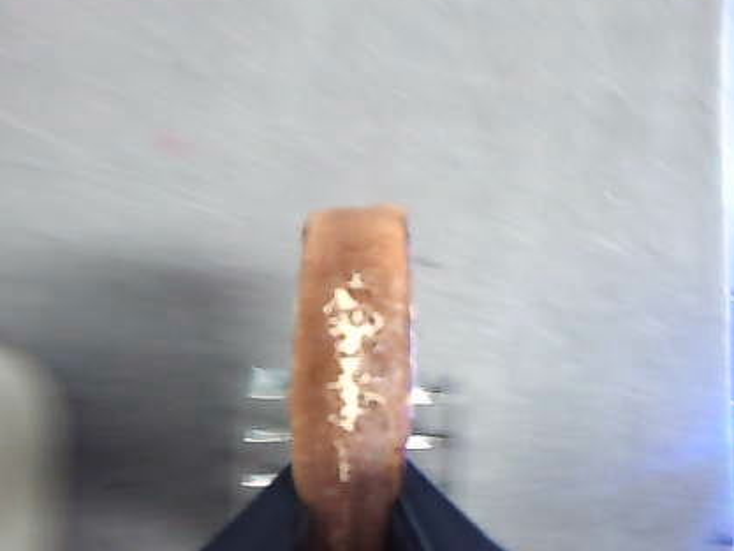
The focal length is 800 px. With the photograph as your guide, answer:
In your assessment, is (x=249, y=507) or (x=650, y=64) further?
(x=650, y=64)

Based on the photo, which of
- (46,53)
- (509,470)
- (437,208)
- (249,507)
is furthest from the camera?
(46,53)

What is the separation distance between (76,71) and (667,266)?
28.9cm

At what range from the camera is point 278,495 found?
0.357 ft

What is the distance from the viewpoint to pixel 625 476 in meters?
0.33

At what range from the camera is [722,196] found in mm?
346

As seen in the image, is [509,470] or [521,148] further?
[521,148]

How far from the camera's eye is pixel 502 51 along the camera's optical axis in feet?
1.22

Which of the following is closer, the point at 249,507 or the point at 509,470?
the point at 249,507

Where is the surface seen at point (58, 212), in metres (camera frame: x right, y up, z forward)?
(-0.146, 0.030, 0.378)

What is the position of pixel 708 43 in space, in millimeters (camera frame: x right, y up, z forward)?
(150, 102, 361)

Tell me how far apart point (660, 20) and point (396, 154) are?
130 mm

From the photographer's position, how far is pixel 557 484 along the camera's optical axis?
327mm

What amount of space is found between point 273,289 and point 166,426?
0.08 metres

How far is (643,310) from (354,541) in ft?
0.87

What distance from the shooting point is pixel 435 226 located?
357mm

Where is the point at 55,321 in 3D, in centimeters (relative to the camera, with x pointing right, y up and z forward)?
(-14.4, -2.1, 36.6)

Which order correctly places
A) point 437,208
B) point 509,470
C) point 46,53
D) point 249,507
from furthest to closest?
1. point 46,53
2. point 437,208
3. point 509,470
4. point 249,507

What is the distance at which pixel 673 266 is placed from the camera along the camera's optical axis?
34.2 cm

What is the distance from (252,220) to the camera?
367mm

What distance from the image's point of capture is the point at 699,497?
32.1cm

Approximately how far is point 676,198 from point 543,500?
0.462 ft

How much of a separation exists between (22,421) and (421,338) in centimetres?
16.8
